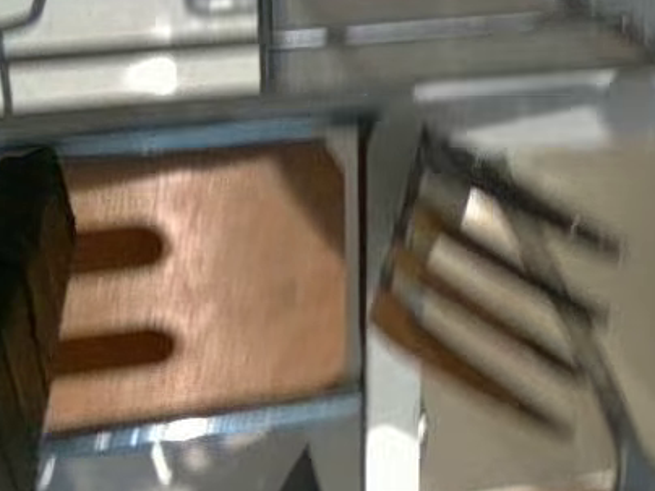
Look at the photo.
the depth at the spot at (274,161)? The spot at (274,161) appears at a camera distance of 5.5 inches.
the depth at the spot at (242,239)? The spot at (242,239) appears at a camera distance of 5.7 inches.
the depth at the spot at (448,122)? The spot at (448,122) appears at a camera distance of 5.5 inches.
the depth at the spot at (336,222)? The spot at (336,222) appears at a camera distance of 5.7 inches.
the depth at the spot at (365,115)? The spot at (365,115) appears at a camera distance of 5.5 inches.
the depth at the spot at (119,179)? The spot at (119,179) appears at a camera distance of 5.5 inches.
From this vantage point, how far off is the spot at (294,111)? Measured from the camera, the spot at (294,111) is 5.6 inches away.
